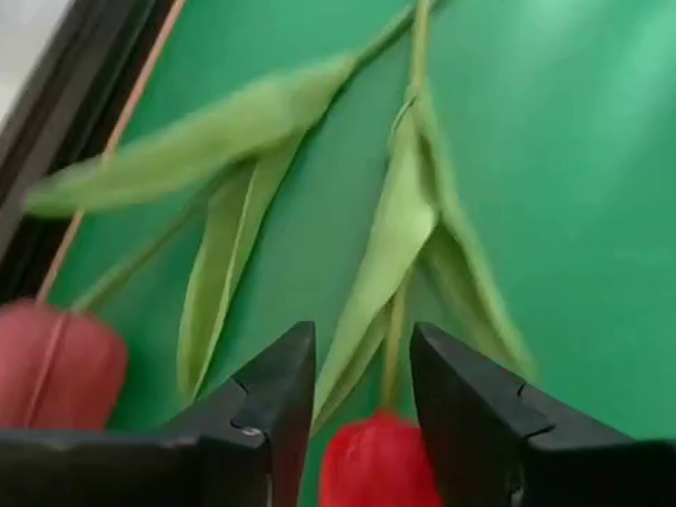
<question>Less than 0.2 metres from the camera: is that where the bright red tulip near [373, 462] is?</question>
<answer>Yes</answer>
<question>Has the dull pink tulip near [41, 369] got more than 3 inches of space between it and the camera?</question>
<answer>Yes</answer>
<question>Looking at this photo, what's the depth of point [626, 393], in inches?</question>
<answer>4.8</answer>
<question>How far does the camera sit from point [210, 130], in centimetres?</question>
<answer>11.5</answer>
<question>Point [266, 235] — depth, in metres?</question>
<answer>0.132</answer>
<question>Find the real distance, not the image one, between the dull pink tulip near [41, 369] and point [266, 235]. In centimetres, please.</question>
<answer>6.4</answer>
